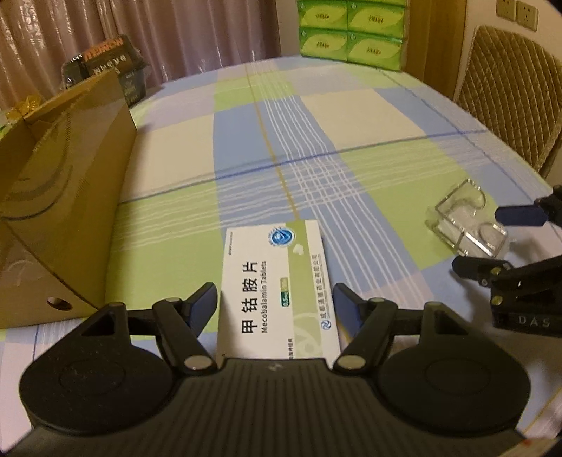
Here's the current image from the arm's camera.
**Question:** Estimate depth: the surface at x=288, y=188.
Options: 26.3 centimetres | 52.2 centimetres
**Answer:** 26.3 centimetres

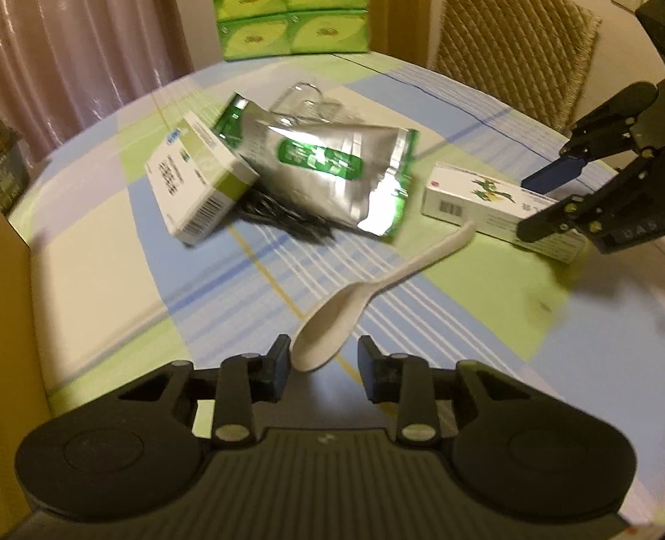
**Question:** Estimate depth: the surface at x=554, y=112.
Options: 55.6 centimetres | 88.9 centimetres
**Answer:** 55.6 centimetres

